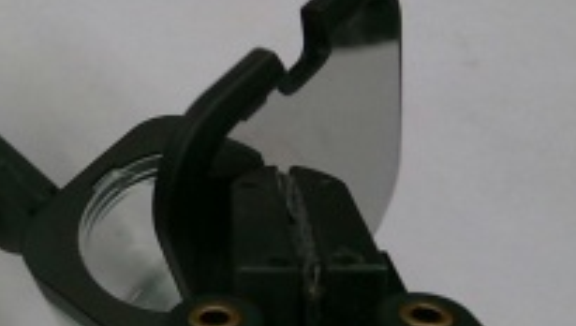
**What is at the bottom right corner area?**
A brass-coloured ring in a black part

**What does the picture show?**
A close-up of black gripper parts with brass-coloured rings, a black ring-shaped part and a smooth grey panel, against a pale plain surface.

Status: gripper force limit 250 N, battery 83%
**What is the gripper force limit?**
250 N

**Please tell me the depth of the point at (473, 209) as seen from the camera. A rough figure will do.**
It's 29 cm away.

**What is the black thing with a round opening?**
It is a dark ring-shaped part with something clear and shiny inside it.

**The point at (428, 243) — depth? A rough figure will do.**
I'd say 27 cm.

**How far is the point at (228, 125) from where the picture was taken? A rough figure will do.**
It's roughly 12 cm from the lens.

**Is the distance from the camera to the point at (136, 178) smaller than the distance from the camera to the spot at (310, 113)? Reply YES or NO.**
NO

